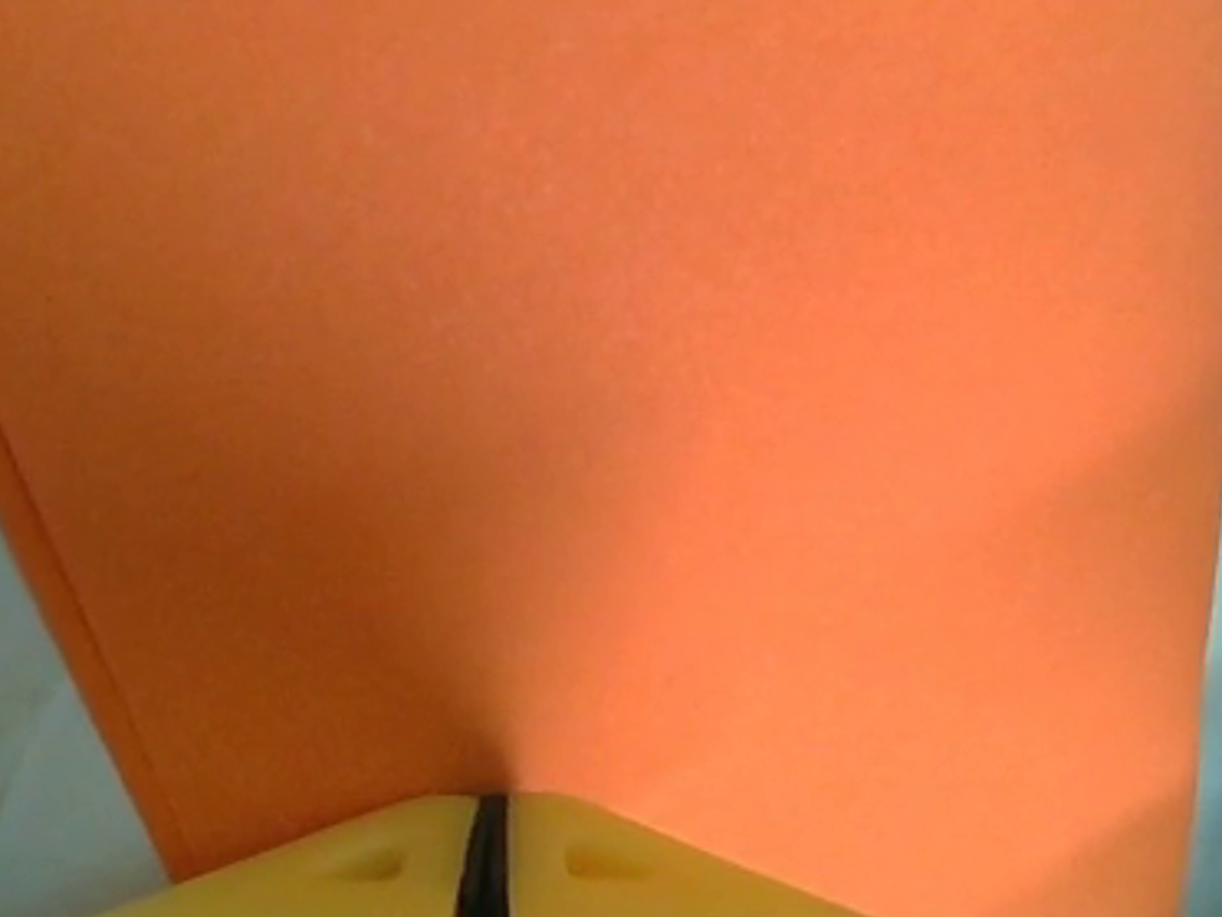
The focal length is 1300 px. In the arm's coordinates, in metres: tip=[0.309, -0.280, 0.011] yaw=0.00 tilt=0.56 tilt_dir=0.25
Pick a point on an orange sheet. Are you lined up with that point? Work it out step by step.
Orange sheet: at (566, 284)
Spot straight below the gripper: (479, 857)
Offset right in the image ≈ 0.005 m
Offset up in the image ≈ 0.043 m
Image right, in the arm's axes = (cos(yaw), sin(yaw)) = (cos(0.00), sin(0.00)) = (1.000, 0.000)
Image up, in the arm's axes = (-sin(yaw), cos(yaw)) = (0.000, 1.000)
Move = offset right × image right + offset up × image up = 0.005 × (1.000, 0.000) + 0.043 × (0.000, 1.000) = (0.005, 0.043) m
New position = tip + move = (0.309, -0.280) + (0.005, 0.043) = (0.314, -0.237) m
Length of the move = √(0.005² + 0.043²) = 0.043 m
Lined up (within 0.02 m)? 0.043 ≥ 0.02, so no
